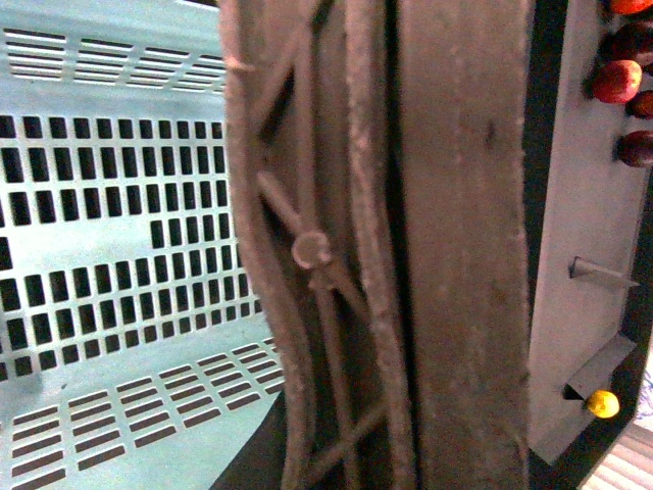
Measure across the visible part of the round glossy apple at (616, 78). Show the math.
Actual size ~ 7.0 cm
Edges: (616, 61), (616, 103)
Size in the image = 103 - 61 = 42 px
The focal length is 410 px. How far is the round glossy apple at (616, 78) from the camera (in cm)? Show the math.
Distance from the camera = focal length * actual size / size in the image = 410 * 7.0 / 42 = 68.3 cm
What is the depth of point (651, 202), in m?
1.056
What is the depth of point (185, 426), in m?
0.265
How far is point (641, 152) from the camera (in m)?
0.838
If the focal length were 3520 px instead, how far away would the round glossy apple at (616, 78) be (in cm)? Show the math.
Distance from the camera = focal length * actual size / size in the image = 3520 * 7.0 / 42 = 586.7 cm
